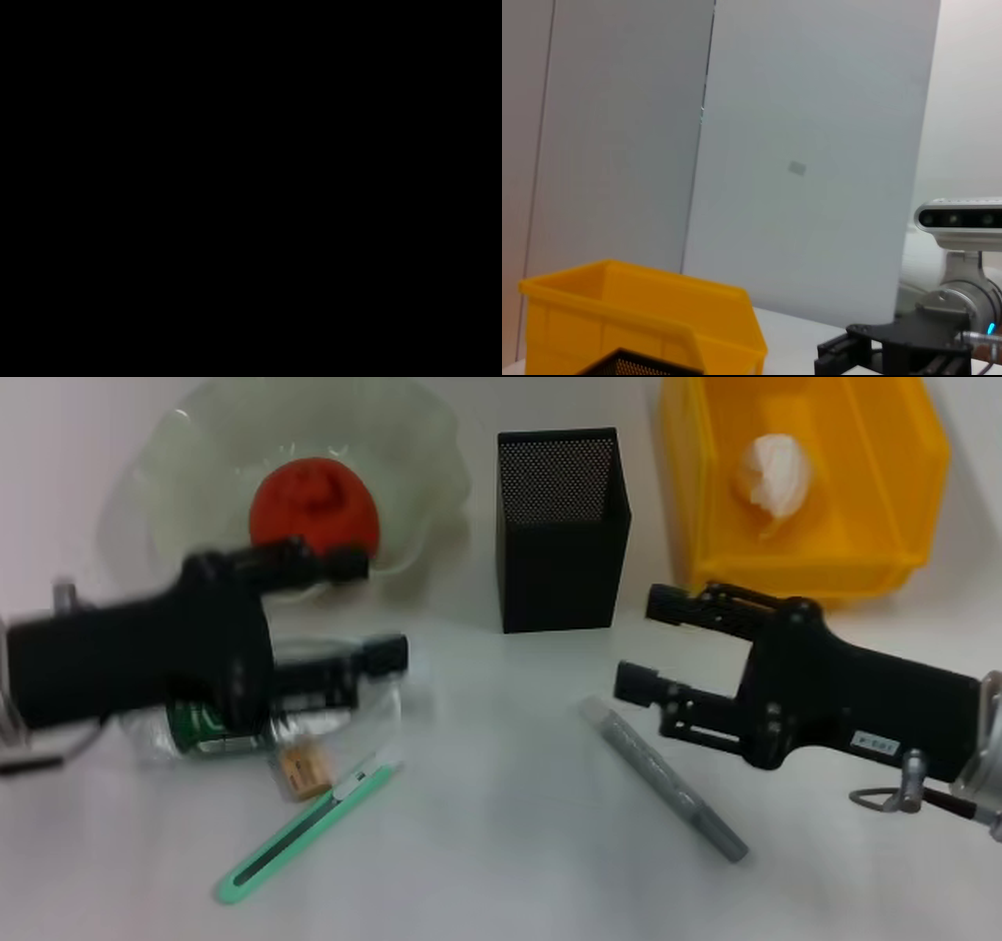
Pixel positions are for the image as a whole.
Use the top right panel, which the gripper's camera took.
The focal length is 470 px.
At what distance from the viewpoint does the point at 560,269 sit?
598mm

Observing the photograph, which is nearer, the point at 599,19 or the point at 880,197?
the point at 599,19

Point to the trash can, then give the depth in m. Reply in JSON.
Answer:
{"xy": [643, 313], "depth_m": 0.416}

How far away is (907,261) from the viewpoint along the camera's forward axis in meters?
2.61

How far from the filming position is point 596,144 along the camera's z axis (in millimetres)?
631

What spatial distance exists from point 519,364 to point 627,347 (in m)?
0.21

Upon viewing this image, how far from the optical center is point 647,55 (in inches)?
28.45

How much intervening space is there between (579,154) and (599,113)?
65mm

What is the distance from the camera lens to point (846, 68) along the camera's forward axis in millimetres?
849

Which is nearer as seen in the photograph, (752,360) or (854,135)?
(752,360)

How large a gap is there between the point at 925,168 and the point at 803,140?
201.4 centimetres

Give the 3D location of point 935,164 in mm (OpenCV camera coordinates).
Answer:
(1044, -141, 2656)

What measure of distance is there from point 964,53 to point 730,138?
2127mm

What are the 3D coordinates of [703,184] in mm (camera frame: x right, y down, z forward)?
(-85, -11, 931)

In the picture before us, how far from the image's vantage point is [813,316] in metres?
0.87

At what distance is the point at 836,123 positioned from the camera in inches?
33.64

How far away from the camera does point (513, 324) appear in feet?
1.76
